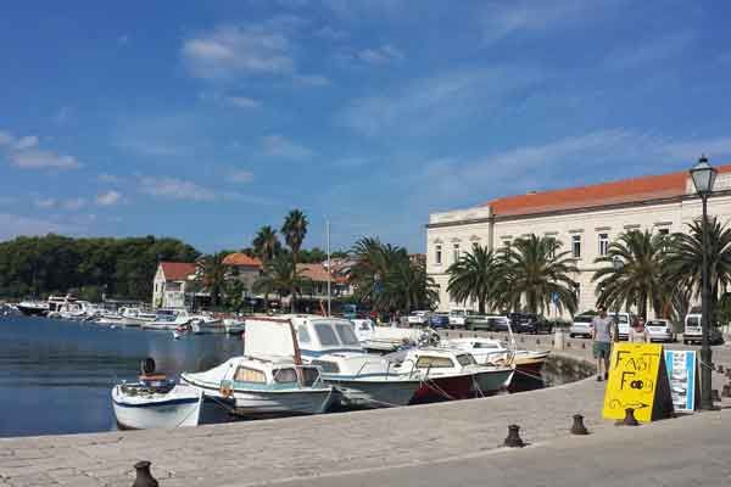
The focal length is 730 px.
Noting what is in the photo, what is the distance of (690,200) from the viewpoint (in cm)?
6016

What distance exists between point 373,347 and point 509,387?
573 inches

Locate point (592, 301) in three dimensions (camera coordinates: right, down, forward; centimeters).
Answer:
(2109, 537, 6788)

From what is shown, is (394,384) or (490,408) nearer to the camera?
(490,408)

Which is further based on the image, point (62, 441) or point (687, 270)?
point (687, 270)

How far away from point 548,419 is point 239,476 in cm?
729

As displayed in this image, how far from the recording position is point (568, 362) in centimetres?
3581

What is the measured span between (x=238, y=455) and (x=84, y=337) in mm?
61751

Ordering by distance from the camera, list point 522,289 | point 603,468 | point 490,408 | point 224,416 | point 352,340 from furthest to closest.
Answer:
1. point 522,289
2. point 352,340
3. point 224,416
4. point 490,408
5. point 603,468

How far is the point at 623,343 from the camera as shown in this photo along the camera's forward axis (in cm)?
1465

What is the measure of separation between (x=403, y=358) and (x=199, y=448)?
17.9 metres

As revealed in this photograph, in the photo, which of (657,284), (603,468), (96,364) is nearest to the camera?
(603,468)

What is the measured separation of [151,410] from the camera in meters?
18.1

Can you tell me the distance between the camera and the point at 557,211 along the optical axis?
7256 centimetres

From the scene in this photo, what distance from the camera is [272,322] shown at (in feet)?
84.7

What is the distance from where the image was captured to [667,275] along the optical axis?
165ft

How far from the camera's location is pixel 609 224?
6744 centimetres

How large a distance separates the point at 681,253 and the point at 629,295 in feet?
20.5

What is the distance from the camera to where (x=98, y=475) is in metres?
9.20

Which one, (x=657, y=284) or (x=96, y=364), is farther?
(x=657, y=284)

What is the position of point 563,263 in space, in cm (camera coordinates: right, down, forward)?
(1885, 191, 6962)

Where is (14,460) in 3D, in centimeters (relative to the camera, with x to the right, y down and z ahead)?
(-474, 293, 985)

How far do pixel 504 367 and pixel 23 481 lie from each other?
2107cm
